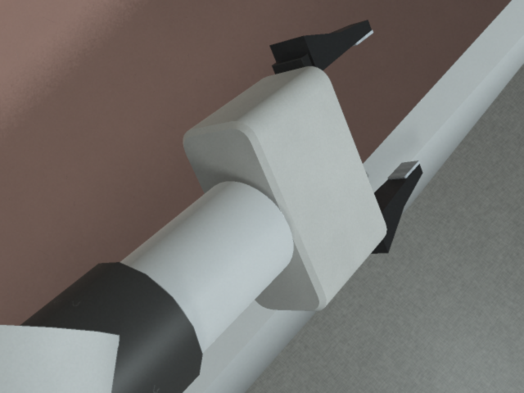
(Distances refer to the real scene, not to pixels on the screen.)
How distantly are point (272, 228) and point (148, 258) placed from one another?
5.4 centimetres

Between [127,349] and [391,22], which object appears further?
[391,22]

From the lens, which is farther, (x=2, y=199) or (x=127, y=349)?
(x=2, y=199)

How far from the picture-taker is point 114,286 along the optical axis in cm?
25.7

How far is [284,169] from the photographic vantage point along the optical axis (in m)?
0.313

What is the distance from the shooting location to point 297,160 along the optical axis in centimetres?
32.0

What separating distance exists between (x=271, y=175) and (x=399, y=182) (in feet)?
0.415

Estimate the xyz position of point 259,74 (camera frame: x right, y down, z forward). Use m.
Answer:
(-0.003, -0.129, 0.804)

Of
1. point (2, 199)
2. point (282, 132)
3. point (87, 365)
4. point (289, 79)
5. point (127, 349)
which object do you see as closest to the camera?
point (87, 365)

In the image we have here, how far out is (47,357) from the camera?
212 millimetres

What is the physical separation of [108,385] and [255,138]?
11.6 centimetres

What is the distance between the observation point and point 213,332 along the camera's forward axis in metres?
0.279

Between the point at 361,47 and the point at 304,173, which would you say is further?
the point at 361,47

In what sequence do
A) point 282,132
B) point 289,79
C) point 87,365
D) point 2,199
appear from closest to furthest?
point 87,365 → point 282,132 → point 289,79 → point 2,199

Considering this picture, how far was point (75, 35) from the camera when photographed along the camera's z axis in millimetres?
816

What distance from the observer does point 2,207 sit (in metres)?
0.770

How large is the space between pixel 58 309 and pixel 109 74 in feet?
1.928

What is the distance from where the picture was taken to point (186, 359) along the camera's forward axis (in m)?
0.260

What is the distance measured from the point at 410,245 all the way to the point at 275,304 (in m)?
1.312

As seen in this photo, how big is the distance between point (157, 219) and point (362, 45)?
0.286 meters

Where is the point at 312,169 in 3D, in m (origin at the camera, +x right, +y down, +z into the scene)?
(0.022, -0.012, 0.327)

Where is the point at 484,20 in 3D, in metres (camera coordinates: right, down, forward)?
(0.241, -0.191, 0.819)

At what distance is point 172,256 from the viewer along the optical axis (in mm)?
276
